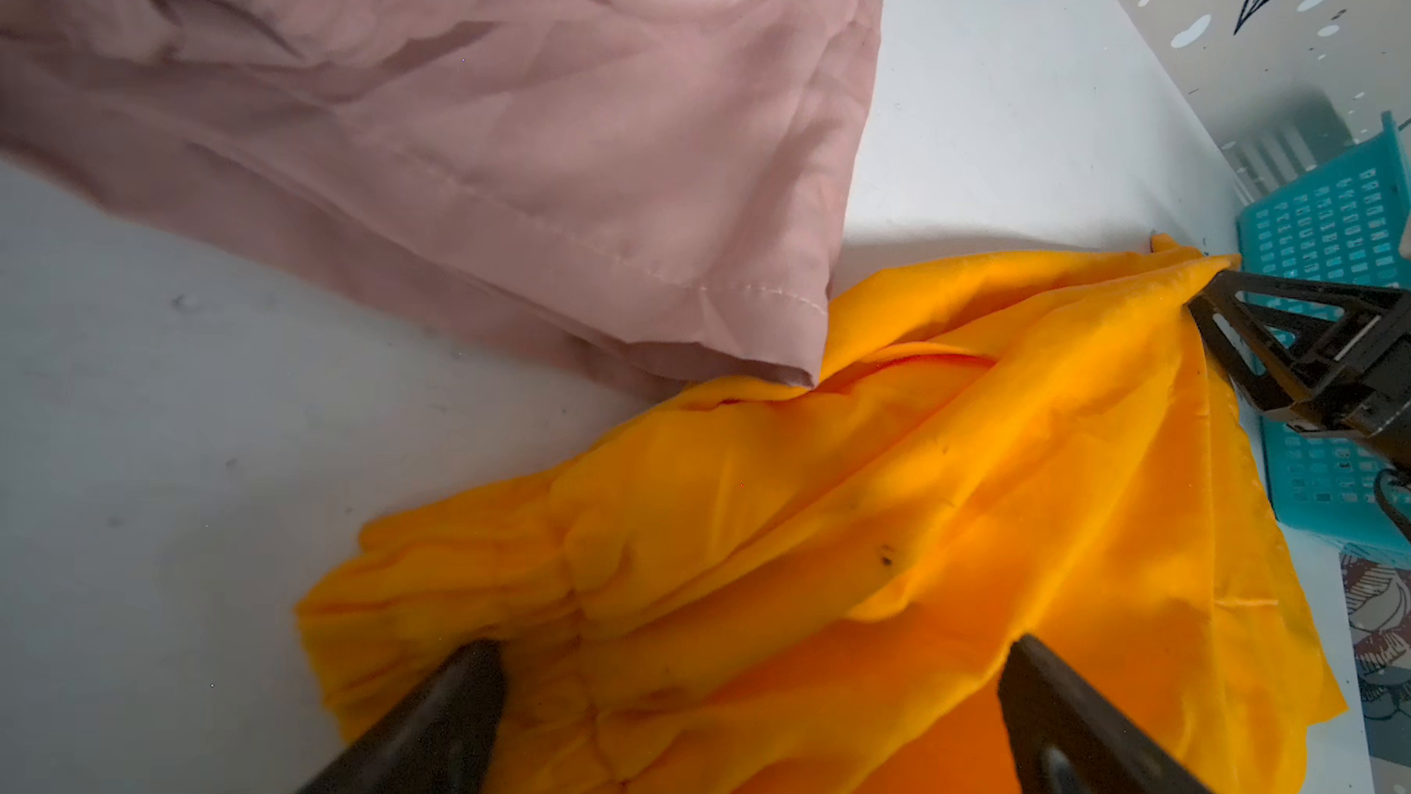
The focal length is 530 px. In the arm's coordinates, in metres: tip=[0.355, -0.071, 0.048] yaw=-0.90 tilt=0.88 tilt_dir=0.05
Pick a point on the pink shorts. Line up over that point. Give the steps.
Pink shorts: at (487, 107)
Going straight down, the gripper lands at: (683, 638)
Offset right in the image ≈ -0.045 m
Offset up in the image ≈ 0.104 m
Image right, in the arm's axes = (cos(yaw), sin(yaw)) = (cos(-0.90), sin(-0.90)) = (0.622, -0.783)
Image up, in the arm's axes = (-sin(yaw), cos(yaw)) = (0.783, 0.622)
Move = offset right * image right + offset up * image up = -0.045 * (0.622, -0.783) + 0.104 * (0.783, 0.622) = (0.053, 0.100) m
New position = tip + move = (0.355, -0.071) + (0.053, 0.100) = (0.408, 0.029) m
Length of the move = sqrt(0.053^2 + 0.100^2) = 0.113 m
Lined up already (within 0.02 m)? 0.113 >= 0.02, so no
